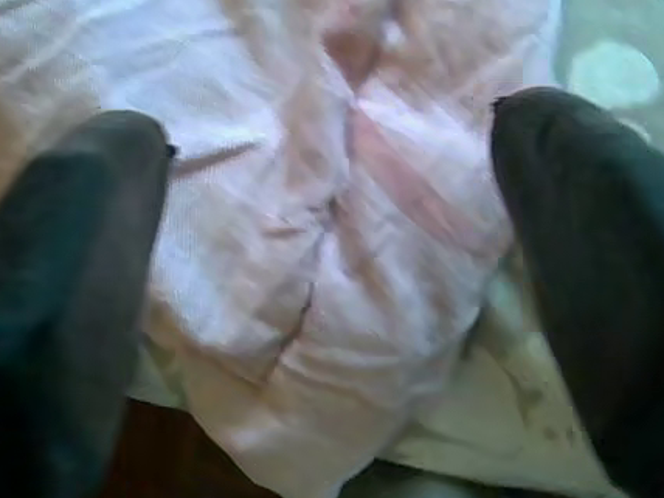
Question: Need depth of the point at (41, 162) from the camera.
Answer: 72 millimeters.

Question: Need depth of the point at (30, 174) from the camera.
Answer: 69 millimeters.

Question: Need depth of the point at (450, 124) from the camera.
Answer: 150 millimeters.

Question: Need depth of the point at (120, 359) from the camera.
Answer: 75 millimeters.

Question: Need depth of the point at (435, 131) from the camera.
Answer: 149 millimeters.

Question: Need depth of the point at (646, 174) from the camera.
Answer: 66 millimeters.

